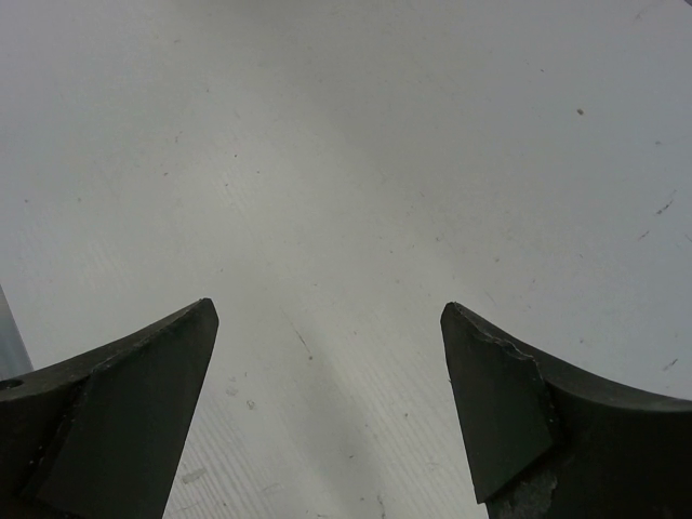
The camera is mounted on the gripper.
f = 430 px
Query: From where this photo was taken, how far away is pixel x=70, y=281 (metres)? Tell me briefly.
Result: From the viewpoint of this photo, pixel x=70, y=281 is 0.294 m away.
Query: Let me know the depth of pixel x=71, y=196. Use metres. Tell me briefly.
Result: The range from the camera to pixel x=71, y=196 is 0.319 m.
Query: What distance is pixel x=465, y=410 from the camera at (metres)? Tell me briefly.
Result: In this image, the depth of pixel x=465, y=410 is roughly 0.125 m.
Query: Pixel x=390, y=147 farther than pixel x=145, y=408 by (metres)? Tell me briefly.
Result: The depth of pixel x=390, y=147 exceeds that of pixel x=145, y=408 by 0.258 m.
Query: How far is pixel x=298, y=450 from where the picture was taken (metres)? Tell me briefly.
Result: From the lens, pixel x=298, y=450 is about 0.263 m away.
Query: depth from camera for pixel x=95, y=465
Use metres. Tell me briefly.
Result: The camera sees pixel x=95, y=465 at a depth of 0.079 m.
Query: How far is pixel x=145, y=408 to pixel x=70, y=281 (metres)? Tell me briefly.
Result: The 3D distance between pixel x=145, y=408 and pixel x=70, y=281 comes to 0.246 m.
